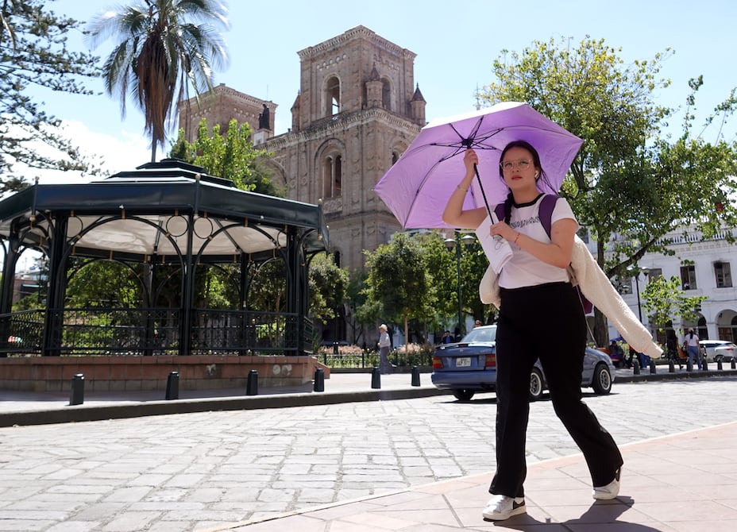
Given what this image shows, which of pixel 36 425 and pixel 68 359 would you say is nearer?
pixel 36 425

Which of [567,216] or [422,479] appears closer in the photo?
[567,216]

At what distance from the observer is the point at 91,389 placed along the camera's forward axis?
11.0 m

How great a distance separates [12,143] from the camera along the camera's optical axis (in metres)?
22.6

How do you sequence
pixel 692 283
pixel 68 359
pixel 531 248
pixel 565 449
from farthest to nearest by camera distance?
pixel 692 283 → pixel 68 359 → pixel 565 449 → pixel 531 248

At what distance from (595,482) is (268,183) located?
3190 centimetres

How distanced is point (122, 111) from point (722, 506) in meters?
22.7

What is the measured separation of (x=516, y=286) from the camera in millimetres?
3170

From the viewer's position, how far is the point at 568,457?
4.58 metres

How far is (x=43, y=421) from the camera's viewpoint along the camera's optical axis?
7.79 meters

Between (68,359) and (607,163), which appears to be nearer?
(68,359)

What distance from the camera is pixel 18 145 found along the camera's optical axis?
74.4 feet

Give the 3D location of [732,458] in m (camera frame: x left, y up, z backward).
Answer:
(-2.60, -1.38, -4.33)

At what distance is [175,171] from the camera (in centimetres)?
1334

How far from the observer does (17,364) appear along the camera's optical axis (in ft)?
38.4

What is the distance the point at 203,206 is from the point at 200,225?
127 inches

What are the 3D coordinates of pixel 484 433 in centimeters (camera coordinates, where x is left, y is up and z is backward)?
(-127, -183, -661)

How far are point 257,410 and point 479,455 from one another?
5.36m

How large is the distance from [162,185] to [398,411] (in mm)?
6319

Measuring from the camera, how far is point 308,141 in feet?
186

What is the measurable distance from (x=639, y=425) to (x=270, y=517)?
5448 millimetres

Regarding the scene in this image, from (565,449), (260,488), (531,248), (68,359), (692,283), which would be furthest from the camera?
(692,283)

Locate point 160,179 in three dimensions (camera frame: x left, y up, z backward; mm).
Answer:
(4379, 1827, -12727)
